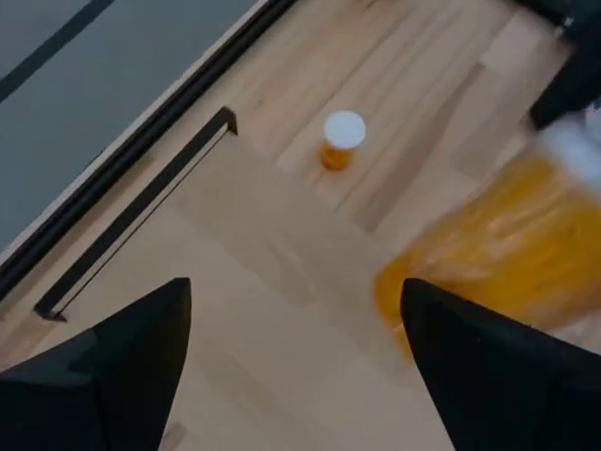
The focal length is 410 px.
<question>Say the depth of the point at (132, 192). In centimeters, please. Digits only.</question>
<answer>46.6</answer>
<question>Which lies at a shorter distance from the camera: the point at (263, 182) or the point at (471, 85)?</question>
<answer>point at (263, 182)</answer>
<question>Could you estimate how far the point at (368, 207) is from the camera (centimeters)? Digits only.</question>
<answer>49.2</answer>
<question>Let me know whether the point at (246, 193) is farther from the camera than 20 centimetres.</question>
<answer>yes</answer>
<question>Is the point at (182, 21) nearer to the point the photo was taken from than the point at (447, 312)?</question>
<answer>no</answer>
